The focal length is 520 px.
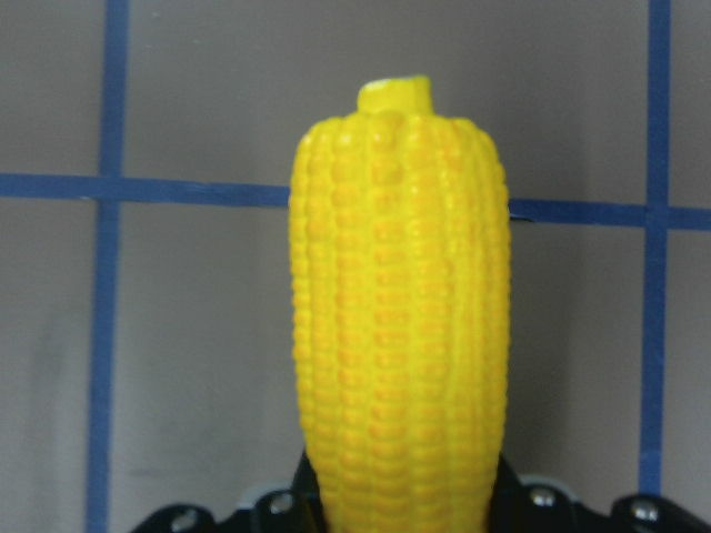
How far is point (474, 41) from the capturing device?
0.723ft

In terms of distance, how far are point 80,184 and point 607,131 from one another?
225mm

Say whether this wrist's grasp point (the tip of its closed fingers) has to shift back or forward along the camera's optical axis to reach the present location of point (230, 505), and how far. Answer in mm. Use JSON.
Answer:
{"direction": "forward", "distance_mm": 57}

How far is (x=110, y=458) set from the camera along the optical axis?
216 millimetres

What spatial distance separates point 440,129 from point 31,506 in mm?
229

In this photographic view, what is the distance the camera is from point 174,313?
0.216 metres

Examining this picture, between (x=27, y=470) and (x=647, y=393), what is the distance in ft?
0.870

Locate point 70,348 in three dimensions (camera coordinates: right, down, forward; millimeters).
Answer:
(-120, 33, 215)

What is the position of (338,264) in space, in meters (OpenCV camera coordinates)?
(-0.004, -0.001, 0.105)

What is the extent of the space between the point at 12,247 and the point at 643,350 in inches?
10.67

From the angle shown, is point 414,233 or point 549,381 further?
point 549,381

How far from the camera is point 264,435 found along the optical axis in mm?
218

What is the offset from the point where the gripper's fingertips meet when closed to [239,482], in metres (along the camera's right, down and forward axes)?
(-0.062, 0.033, 0.057)

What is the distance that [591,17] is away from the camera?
0.727 feet

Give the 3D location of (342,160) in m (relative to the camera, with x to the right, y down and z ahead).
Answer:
(-0.003, -0.022, 0.104)

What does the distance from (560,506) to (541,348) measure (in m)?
0.118

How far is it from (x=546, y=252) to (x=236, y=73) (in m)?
0.152

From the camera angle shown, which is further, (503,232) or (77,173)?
(77,173)

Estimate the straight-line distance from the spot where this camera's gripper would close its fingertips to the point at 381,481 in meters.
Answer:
0.056

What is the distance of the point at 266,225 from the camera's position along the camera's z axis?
0.713 feet

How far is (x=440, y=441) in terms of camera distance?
0.105 metres

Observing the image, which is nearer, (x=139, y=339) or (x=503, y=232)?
(x=503, y=232)

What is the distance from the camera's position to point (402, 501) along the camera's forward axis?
10.7 centimetres

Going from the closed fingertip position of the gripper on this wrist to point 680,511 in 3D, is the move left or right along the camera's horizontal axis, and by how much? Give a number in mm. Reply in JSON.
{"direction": "right", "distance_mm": 53}

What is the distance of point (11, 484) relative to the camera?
21.5 centimetres
